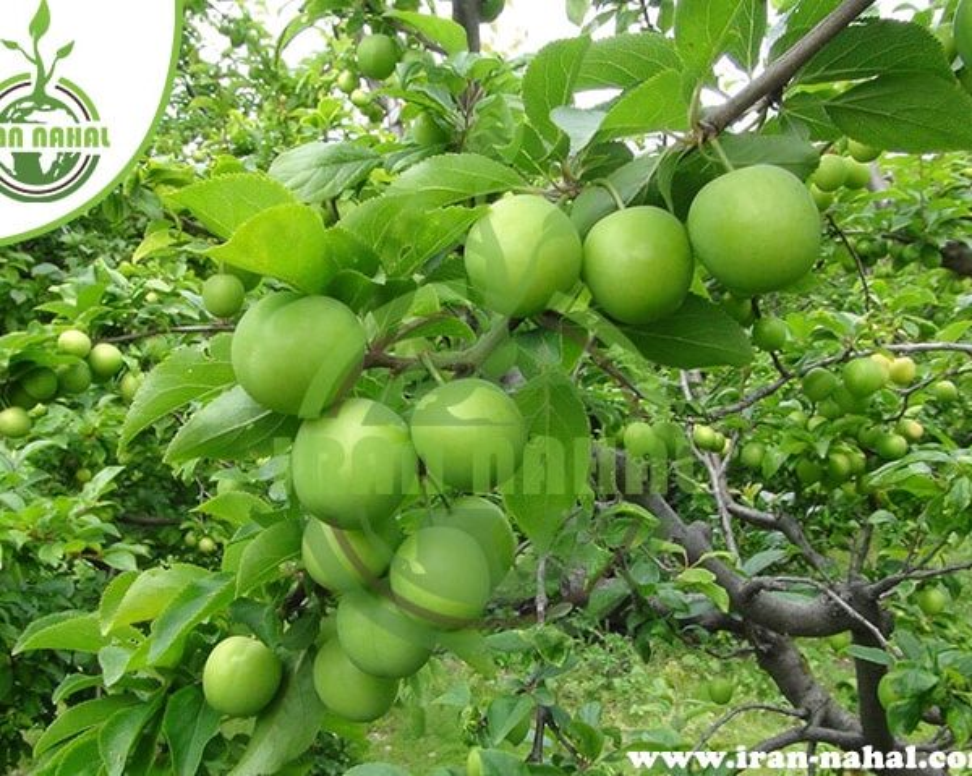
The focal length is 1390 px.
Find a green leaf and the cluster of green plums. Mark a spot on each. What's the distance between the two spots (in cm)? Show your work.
Green leaf: pixel (679, 336), depth ≈ 42.2 cm
Cluster of green plums: pixel (841, 172), depth ≈ 76.7 cm
Difference in the image plane ≈ 17.3 cm
Depth difference = 76.7 - 42.2 = 34.5 cm
Straight-line distance = √(difference in the image plane² + depth difference²) = √(17.3² + 34.5²) = 38.6 cm
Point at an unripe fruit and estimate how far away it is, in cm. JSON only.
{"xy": [298, 352], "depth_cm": 37.6}
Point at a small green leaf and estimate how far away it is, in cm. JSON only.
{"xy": [877, 54], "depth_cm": 39.7}
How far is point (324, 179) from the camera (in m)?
0.509
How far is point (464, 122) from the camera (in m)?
0.573
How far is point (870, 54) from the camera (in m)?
0.397
